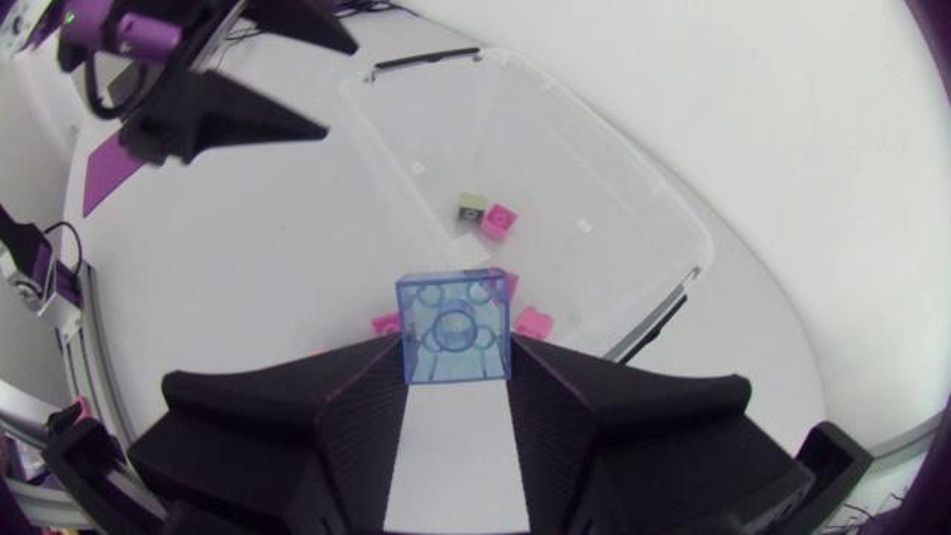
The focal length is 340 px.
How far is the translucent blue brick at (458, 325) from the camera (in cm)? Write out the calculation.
Real size ≈ 3.0 cm
Endpoints: (403, 329), (509, 322)
Apparent size = √((509 − 403)² + (329 − 322)²) = 106 px
Distance from the camera = focal length × real size ÷ apparent size = 340 × 3.0 ÷ 106 = 9.6 cm
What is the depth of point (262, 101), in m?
0.127
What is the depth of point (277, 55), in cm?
57.9
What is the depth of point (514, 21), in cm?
58.1
